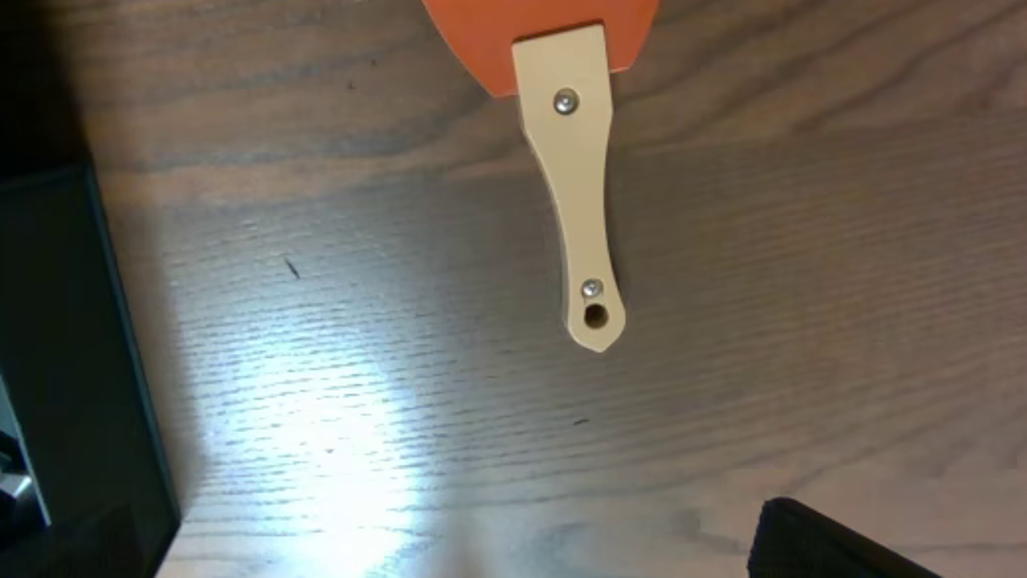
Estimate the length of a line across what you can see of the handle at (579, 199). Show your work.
True size ≈ 12.7 cm
Endpoints: (557, 34), (601, 352)
Apparent size = √((601 − 557)² + (352 − 34)²) = 321 px
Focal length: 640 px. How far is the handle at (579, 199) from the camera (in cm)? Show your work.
Distance = focal length × true size ÷ apparent size = 640 × 12.7 ÷ 321 = 25.3 cm
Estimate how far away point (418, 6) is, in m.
0.241
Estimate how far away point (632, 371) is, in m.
0.296
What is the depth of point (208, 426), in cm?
30.2
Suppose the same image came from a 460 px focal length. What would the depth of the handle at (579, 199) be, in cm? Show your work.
Distance = focal length × true size ÷ apparent size = 460 × 12.7 ÷ 321 = 18.2 cm
